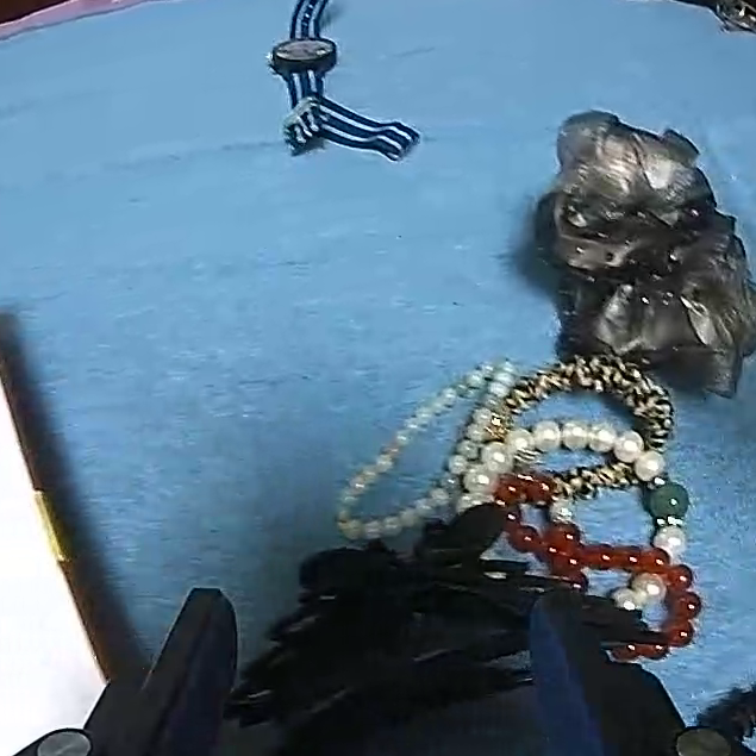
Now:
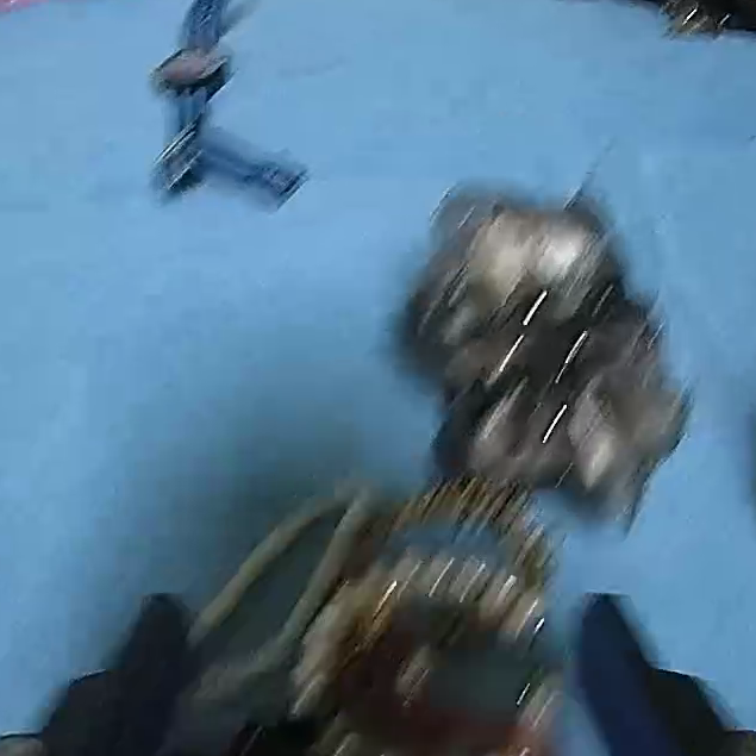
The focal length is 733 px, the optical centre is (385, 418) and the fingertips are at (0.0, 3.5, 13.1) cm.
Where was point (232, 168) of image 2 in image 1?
[349, 135]
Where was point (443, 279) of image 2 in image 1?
[563, 190]
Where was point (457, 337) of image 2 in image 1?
[577, 238]
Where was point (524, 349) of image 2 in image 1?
[634, 249]
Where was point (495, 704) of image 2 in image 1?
[630, 538]
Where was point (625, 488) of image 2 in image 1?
[726, 365]
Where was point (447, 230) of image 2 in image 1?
[565, 152]
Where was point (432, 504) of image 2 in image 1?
[563, 377]
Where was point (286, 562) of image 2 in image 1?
[436, 429]
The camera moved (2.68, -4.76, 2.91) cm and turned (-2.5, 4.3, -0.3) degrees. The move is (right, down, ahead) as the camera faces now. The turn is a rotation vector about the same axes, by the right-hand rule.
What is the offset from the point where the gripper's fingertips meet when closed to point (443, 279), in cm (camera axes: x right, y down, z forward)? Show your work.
Same point in image 1: (563, 190)
Lens distortion: too large to triangulate
Depth by eye ≈ 19.3 cm
Right of the camera = (x - centre x) · depth / focal length = (443 - 385) · 19.3 / 733 = 1.5 cm
Down from the camera = (y - centre y) · depth / focal length = (279 - 418) · 19.3 / 733 = -3.7 cm
From the fingertips = (right, down, depth) - fingertips = (1.5, -3.7, 19.3) - (0.0, 3.5, 13.1) = (1.5, -7.2, 6.2) cm
Between the fingers? no
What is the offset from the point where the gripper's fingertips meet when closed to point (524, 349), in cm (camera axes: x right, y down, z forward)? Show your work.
Same point in image 1: (634, 249)
Lens distortion: too large to triangulate
Depth by eye ≈ 20.3 cm
Right of the camera = (x - centre x) · depth / focal length = (524 - 385) · 20.3 / 733 = 3.8 cm
Down from the camera = (y - centre y) · depth / focal length = (349 - 418) · 20.3 / 733 = -1.9 cm
From the fingertips = (right, down, depth) - fingertips = (3.8, -1.9, 20.3) - (0.0, 3.5, 13.1) = (3.8, -5.4, 7.2) cm
Between the fingers? no
